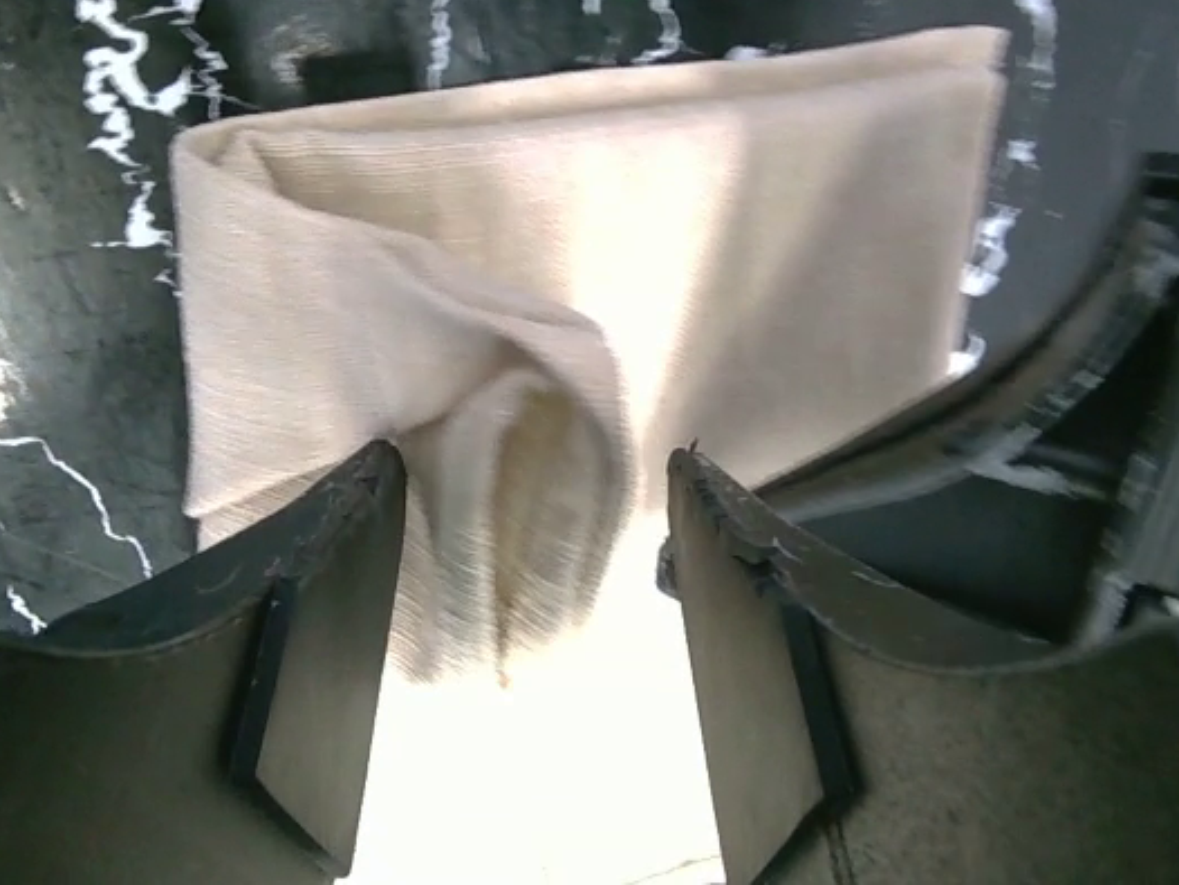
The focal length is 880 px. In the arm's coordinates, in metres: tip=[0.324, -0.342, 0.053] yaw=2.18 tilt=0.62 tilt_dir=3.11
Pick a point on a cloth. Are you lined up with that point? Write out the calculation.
Cloth: pixel (536, 281)
Where the gripper would land, going straight down: (522, 445)
Offset right in the image ≈ 0.011 m
Offset up in the image ≈ 0.024 m
Image right, in the arm's axes = (cos(yaw), sin(yaw)) = (cos(2.18), sin(2.18)) = (-0.572, 0.820)
Image up, in the arm's axes = (-sin(yaw), cos(yaw)) = (-0.820, -0.572)
Move = offset right · image right + offset up · image up = 0.011 · (-0.572, 0.820) + 0.024 · (-0.820, -0.572) = (-0.026, -0.005) m
Target = tip + move = (0.324, -0.342) + (-0.026, -0.005) = (0.298, -0.347) m
Length of the move = √((-0.026)² + (-0.005)²) = 0.026 m
Lined up (within 0.02 m)? 0.026 ≥ 0.02, so no
